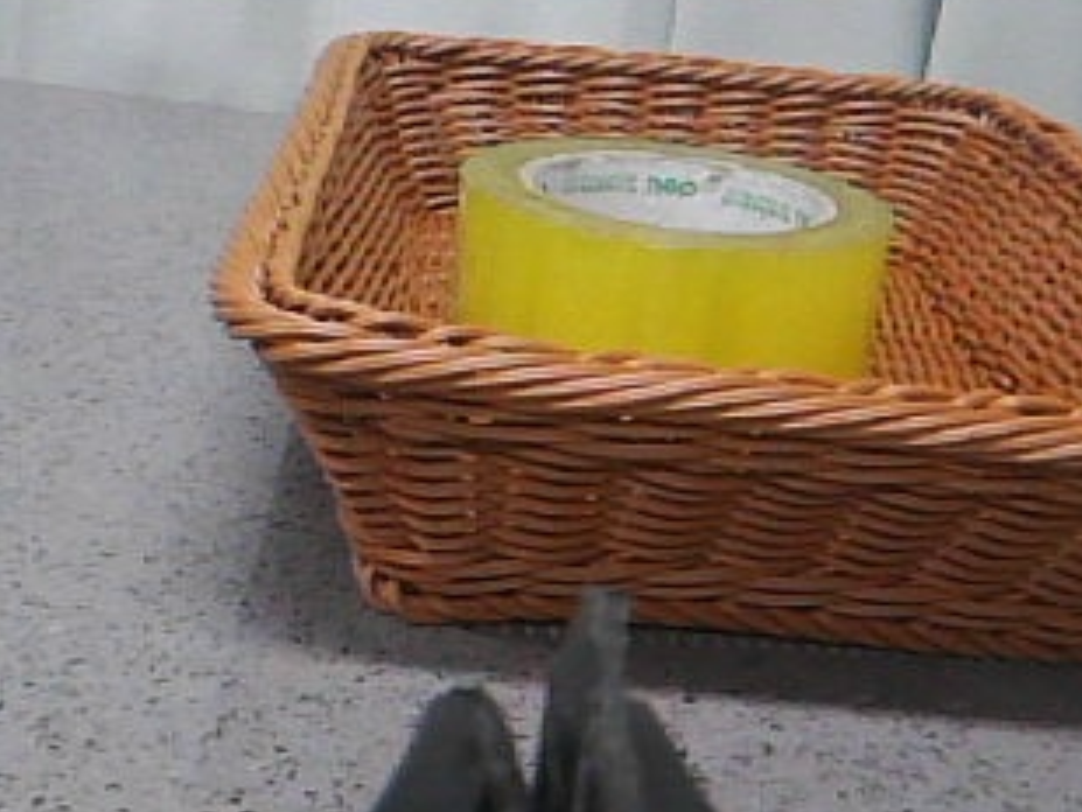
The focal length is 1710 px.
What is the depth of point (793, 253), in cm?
39.5
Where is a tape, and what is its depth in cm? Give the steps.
Pixel: (649, 246)
Endpoints: (461, 225), (881, 278)
Span in pixels = sqrt((881 - 461)**2 + (278 - 225)**2) = 423 px
Physical span ~ 10.3 cm
Depth = focal length * physical span / span in pixels = 1710 * 10.3 / 423 = 41.6 cm
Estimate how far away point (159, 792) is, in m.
0.279
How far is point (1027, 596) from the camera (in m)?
0.334
